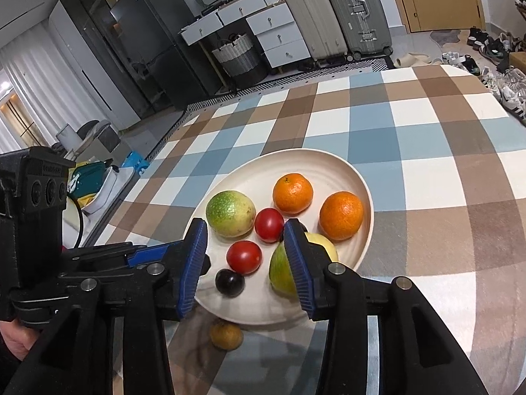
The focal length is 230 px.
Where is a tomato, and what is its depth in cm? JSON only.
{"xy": [243, 257], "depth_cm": 19.3}
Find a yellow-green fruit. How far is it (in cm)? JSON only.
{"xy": [281, 277], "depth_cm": 14.8}
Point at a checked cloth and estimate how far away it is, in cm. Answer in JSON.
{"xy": [430, 221], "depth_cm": 15.1}
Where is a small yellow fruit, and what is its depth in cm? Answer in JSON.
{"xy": [226, 336], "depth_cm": 14.7}
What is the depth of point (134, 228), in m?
0.36
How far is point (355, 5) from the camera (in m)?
1.19
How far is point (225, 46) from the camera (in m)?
1.83
